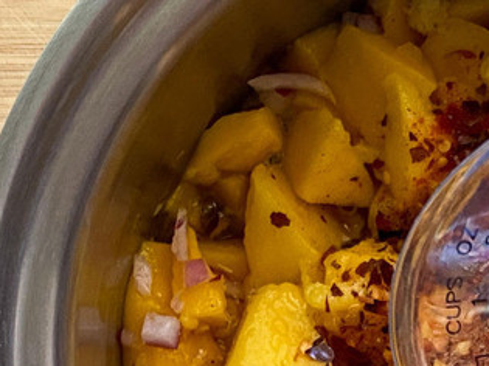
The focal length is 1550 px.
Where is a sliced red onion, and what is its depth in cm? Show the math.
Position in the image: (291, 84)
Edge pixels: (249, 81), (332, 90)
Size in pixels = √((332 - 249)² + (90 - 81)²) = 83 px
Actual size ≈ 1.6 cm
Depth = focal length · actual size / size in pixels = 1550 · 1.6 / 83 = 29.9 cm
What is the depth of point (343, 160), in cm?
28.8
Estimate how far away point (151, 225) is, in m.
0.295
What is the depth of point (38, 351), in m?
0.264
